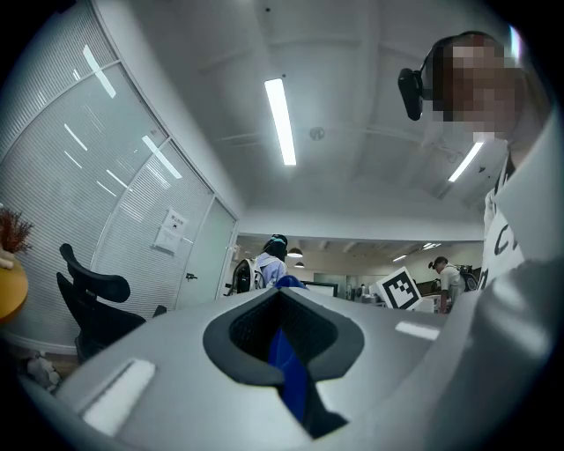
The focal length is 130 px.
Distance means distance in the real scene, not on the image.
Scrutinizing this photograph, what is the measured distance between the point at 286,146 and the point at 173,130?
1.49 m

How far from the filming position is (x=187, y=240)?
5.284ft

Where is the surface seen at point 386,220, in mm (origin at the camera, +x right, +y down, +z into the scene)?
(2355, -47, 2411)

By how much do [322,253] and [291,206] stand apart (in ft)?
9.26

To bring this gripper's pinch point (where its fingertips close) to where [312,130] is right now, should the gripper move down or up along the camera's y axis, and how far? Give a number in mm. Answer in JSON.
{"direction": "up", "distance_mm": 1193}

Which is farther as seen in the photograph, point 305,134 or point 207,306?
point 305,134

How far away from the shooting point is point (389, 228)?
233.3 cm

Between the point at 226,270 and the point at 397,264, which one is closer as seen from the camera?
the point at 226,270

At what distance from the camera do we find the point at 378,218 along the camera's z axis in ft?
8.10

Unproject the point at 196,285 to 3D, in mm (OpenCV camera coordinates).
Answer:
(-1232, 957, 1722)

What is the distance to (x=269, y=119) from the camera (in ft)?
5.88

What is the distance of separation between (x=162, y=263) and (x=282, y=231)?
7.035 ft

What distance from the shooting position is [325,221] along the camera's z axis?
8.829 feet

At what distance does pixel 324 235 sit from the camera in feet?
8.47

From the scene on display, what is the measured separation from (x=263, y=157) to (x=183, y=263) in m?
2.31

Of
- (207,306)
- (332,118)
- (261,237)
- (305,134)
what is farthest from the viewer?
(261,237)

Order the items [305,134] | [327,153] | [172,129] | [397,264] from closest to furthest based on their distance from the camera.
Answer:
[172,129]
[305,134]
[327,153]
[397,264]

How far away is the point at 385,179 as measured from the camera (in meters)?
2.65

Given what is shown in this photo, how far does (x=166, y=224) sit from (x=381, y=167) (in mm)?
3993

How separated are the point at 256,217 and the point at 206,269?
5.041 ft

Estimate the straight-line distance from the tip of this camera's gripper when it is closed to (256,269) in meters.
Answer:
1.05

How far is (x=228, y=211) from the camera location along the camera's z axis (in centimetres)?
258.7

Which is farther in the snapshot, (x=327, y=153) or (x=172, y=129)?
(x=327, y=153)

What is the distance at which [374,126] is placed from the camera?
1749mm

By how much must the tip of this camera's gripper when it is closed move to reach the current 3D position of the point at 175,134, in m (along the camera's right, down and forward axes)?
(-1.255, -1.143, 1.102)

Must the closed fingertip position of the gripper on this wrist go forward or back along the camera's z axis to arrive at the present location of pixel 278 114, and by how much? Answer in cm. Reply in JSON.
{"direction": "forward", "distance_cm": 119.9}

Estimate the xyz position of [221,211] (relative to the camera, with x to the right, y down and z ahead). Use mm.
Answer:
(-1046, -206, 2380)
